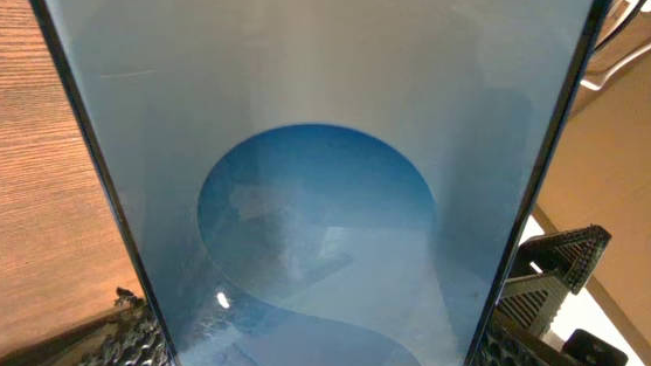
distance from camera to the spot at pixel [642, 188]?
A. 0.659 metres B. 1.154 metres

A.

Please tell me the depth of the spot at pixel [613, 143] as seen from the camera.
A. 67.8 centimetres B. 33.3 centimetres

A.

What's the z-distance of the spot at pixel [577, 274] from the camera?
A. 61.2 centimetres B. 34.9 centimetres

B.

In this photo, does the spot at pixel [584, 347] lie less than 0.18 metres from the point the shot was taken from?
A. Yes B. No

B.

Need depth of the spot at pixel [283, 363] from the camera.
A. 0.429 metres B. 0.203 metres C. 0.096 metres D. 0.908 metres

C.

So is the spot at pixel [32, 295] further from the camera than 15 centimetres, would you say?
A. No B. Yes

B.

